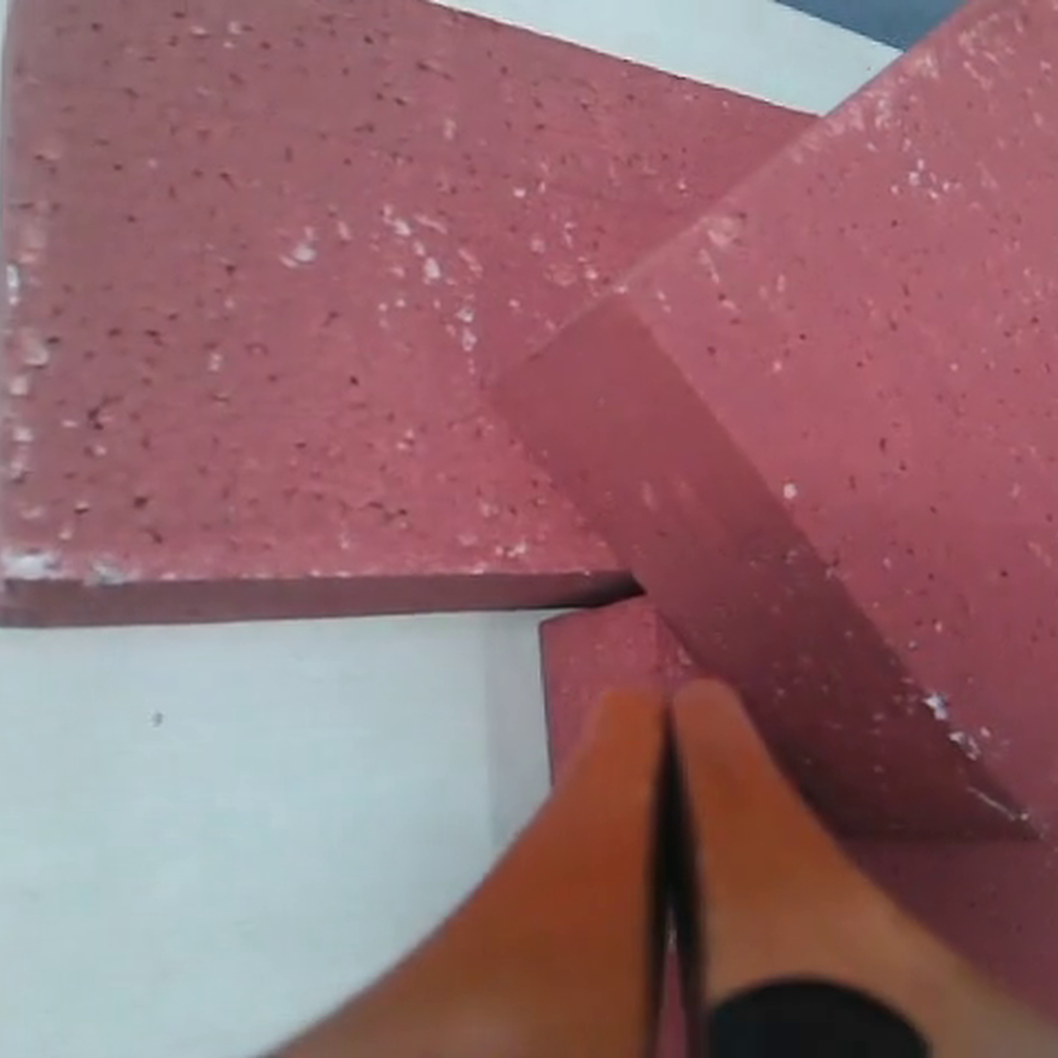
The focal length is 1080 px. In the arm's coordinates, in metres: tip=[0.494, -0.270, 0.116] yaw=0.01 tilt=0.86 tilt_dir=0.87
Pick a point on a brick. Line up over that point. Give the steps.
Brick: at (911, 463)
Where the gripper would land: (289, 766)
Error right in the picture ~ 0.072 m
Error up in the picture ~ 0.052 m
Picture right, in the arm's axes = (cos(yaw), sin(yaw)) = (cos(0.01), sin(0.01)) = (1.000, 0.010)
Picture up, in the arm's axes = (-sin(yaw), cos(yaw)) = (-0.010, 1.000)
Move = error right * picture right + error up * picture up = 0.072 * (1.000, 0.010) + 0.052 * (-0.010, 1.000) = (0.071, 0.053) m
Goal = tip + move = (0.494, -0.270) + (0.071, 0.053) = (0.565, -0.217) m
Distance to move = sqrt(0.071**2 + 0.053**2) = 0.089 m
Already lined up (within 0.02 m)? 0.089 >= 0.02, so no
